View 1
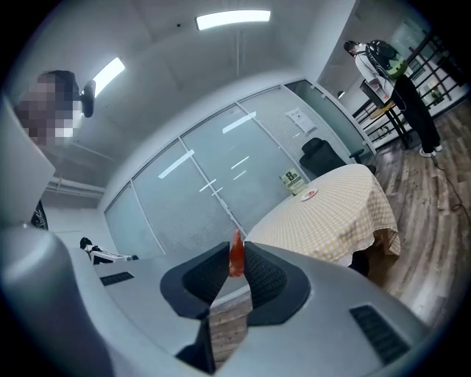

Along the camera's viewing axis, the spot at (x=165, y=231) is 1.31 m out.
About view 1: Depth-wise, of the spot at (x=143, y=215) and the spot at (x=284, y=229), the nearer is the spot at (x=284, y=229).
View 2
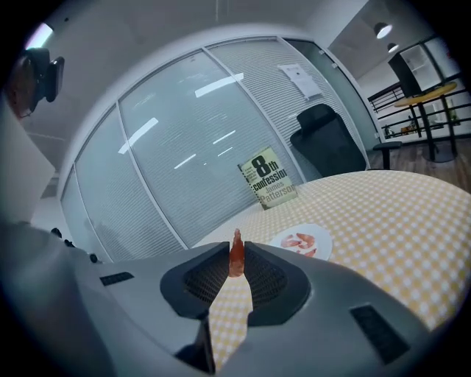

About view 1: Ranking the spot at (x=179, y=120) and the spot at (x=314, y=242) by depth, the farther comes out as the spot at (x=179, y=120).
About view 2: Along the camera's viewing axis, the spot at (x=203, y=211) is 0.79 m out.
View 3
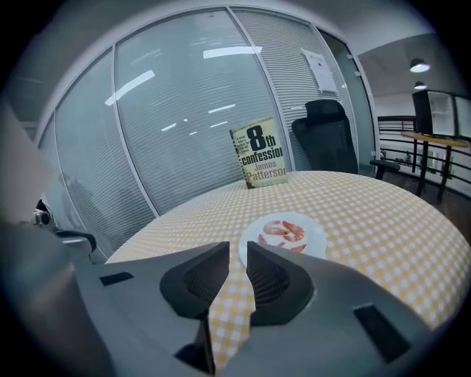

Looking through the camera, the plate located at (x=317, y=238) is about 0.15 m away.
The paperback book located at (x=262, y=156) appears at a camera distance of 0.40 m.
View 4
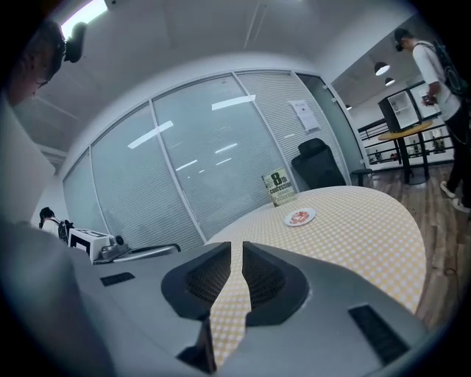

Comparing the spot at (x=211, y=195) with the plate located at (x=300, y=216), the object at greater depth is the spot at (x=211, y=195).
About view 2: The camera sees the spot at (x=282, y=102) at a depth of 0.78 m.
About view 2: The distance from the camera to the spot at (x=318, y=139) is 0.69 m.
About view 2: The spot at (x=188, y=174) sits 0.77 m from the camera.
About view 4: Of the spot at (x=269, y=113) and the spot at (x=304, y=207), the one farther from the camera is the spot at (x=269, y=113).
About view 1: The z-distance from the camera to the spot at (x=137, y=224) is 1.34 m.
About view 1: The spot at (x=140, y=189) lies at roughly 1.41 m from the camera.
